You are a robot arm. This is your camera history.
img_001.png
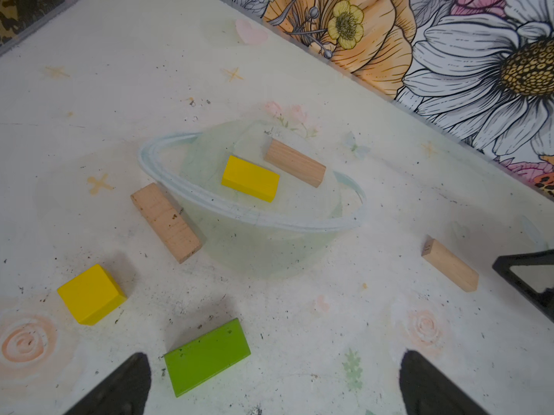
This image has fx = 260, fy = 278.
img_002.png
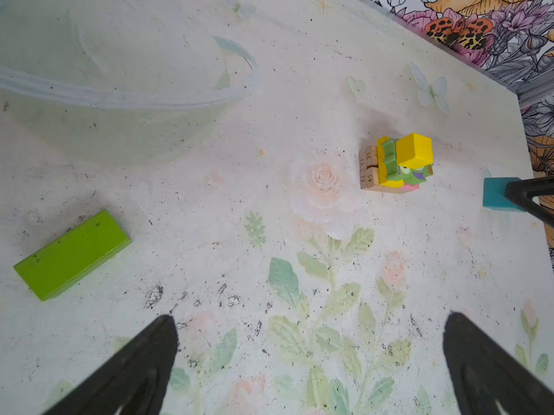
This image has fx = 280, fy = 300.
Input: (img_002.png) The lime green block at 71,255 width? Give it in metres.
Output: It measures about 0.032 m.
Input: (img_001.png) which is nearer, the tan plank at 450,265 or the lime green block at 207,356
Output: The nearer one is the lime green block.
